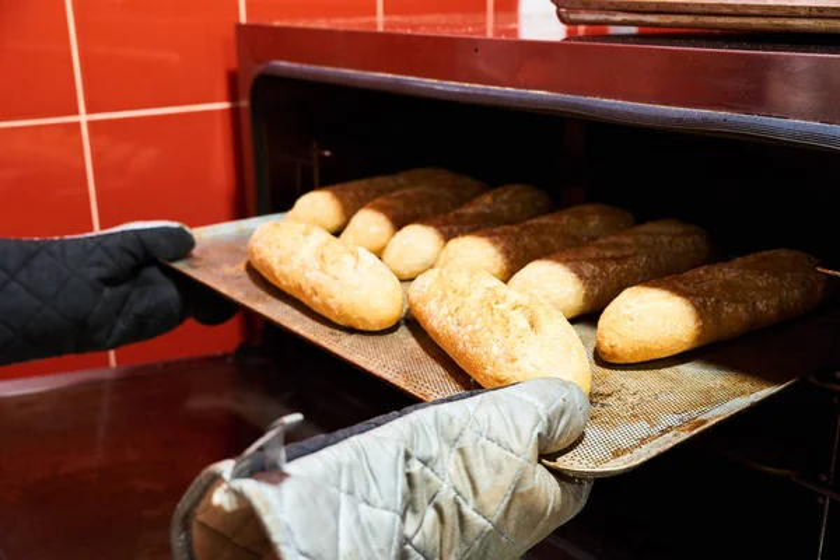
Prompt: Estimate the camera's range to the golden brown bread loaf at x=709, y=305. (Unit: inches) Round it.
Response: 39 in.

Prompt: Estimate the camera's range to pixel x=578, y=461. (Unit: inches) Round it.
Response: 33 in.

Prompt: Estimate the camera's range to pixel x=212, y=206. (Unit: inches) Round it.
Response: 58 in.

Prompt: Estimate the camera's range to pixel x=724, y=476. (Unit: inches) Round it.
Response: 44 in.

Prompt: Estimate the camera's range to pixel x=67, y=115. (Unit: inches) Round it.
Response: 53 in.

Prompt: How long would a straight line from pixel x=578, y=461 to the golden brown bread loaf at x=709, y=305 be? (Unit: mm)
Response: 207 mm.

